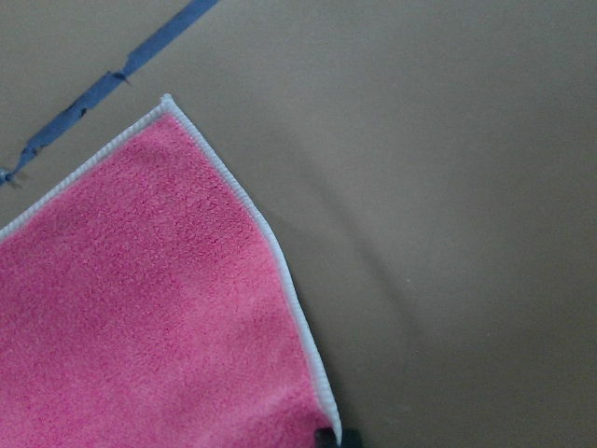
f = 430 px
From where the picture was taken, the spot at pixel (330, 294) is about 24.5 centimetres away.
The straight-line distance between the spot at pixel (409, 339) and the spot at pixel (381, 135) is 11.6 centimetres.
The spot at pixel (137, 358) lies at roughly 24.8 centimetres from the camera.
